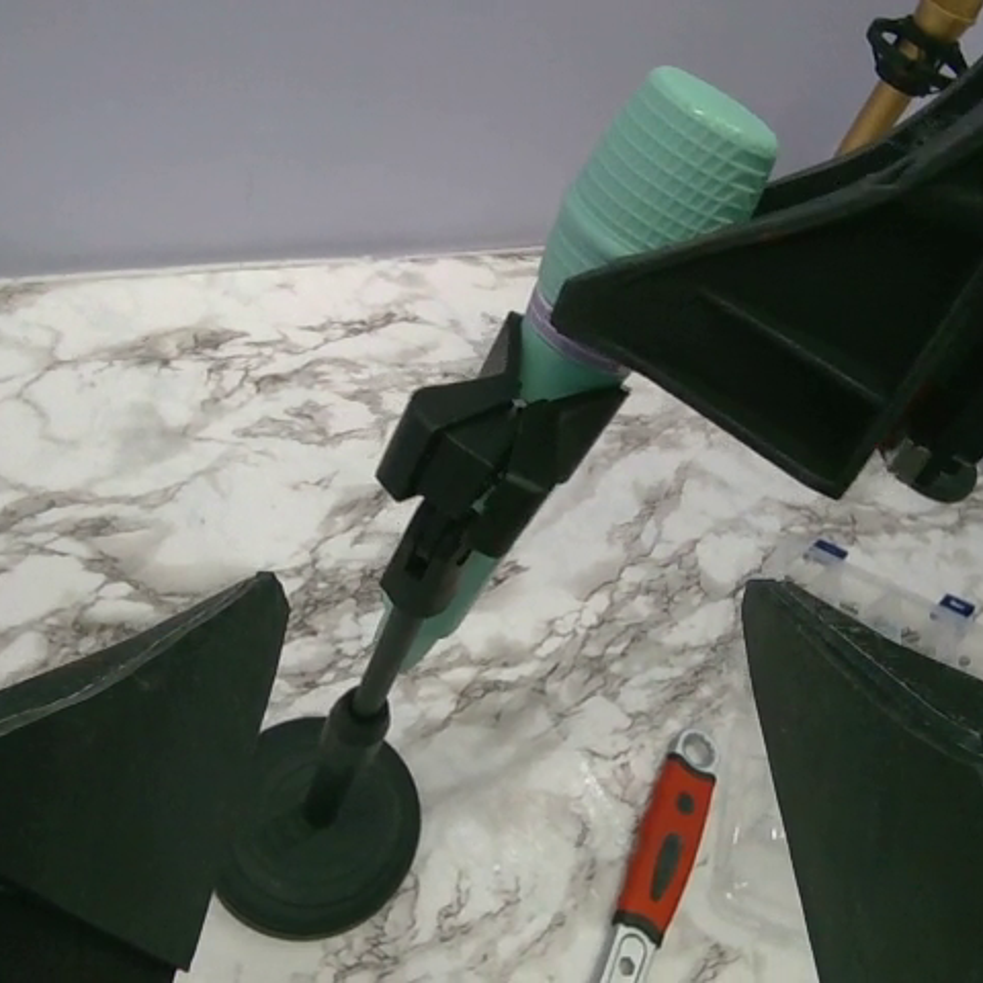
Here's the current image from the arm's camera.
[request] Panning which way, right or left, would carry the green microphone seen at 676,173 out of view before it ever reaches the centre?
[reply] left
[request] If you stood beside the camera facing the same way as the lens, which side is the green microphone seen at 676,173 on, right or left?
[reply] right
